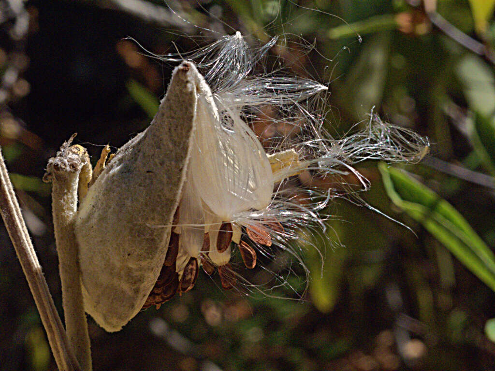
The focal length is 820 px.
What does the cluster of brown seeds measure across? In inches, please. Number only.
Answer: 1.0
How much does the open seed pod at <137, 208> measure along its longest side? In inches, please. Number only.
Answer: 2.7
What length does the cluster of brown seeds have? In inches, please. Number only.
Answer: 1.8
